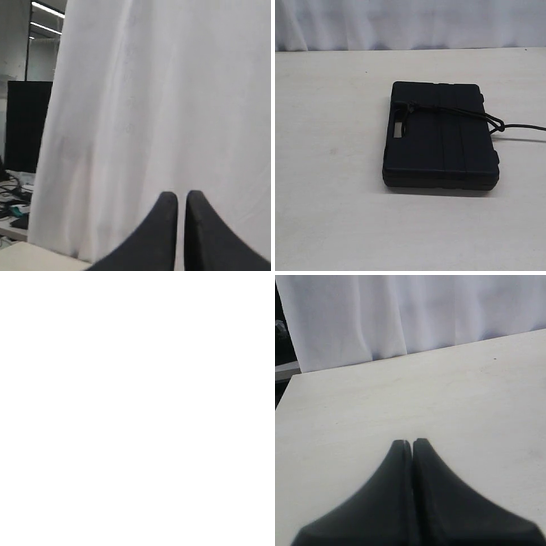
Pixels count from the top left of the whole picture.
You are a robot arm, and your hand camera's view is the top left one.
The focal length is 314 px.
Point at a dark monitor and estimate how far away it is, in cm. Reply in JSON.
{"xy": [27, 125], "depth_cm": 128.5}
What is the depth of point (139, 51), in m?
0.821
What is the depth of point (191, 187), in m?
0.799
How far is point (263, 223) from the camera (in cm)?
74.1
